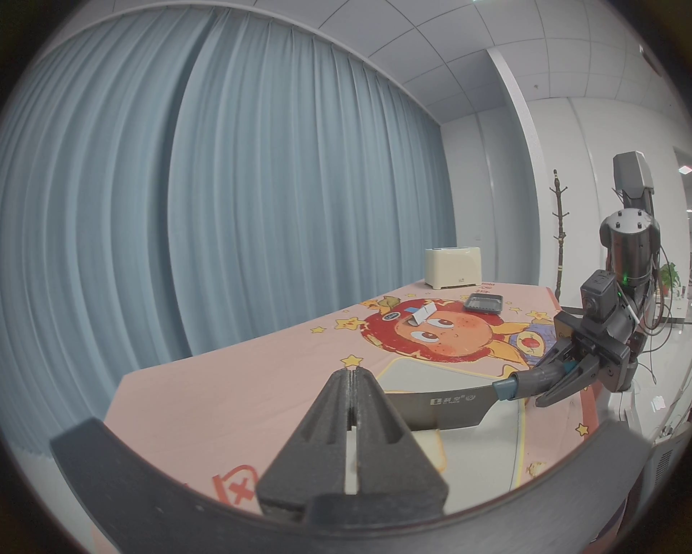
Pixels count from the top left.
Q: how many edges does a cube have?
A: twelve
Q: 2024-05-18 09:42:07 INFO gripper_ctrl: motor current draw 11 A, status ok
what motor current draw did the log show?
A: 11 A
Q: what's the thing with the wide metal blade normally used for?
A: cutting or chopping food
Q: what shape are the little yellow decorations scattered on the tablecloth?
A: stars
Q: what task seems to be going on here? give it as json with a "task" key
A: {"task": "robot arm handling a knife over a table"}
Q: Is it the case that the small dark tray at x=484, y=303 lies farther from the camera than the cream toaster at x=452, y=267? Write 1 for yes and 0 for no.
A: 0
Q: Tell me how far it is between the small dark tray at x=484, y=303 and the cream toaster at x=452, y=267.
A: Between the small dark tray at x=484, y=303 and the cream toaster at x=452, y=267, the distance is 9.7 inches.
